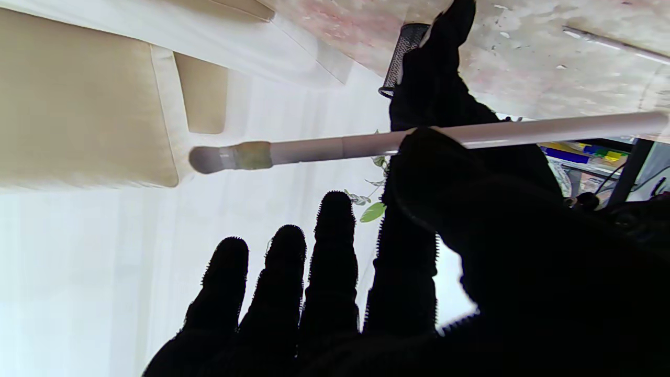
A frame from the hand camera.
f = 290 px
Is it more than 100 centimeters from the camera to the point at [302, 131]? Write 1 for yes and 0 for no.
0
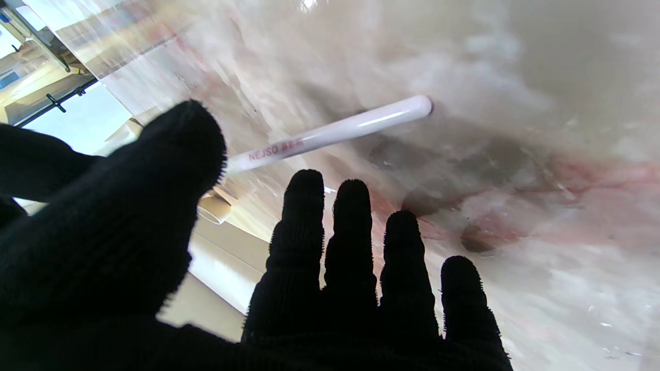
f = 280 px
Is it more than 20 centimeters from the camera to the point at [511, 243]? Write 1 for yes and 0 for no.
0
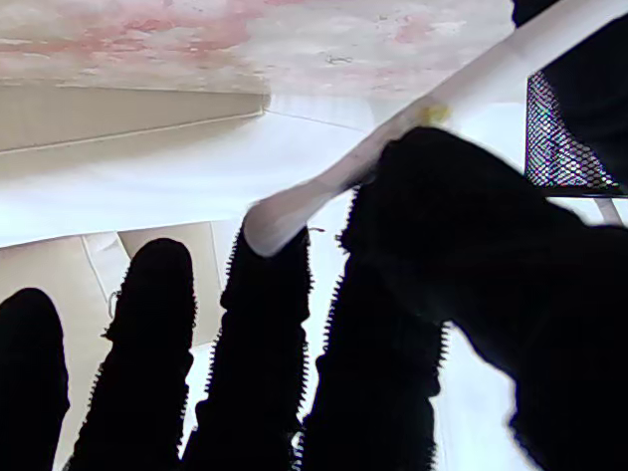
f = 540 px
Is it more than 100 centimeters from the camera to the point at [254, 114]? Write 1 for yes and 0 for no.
0
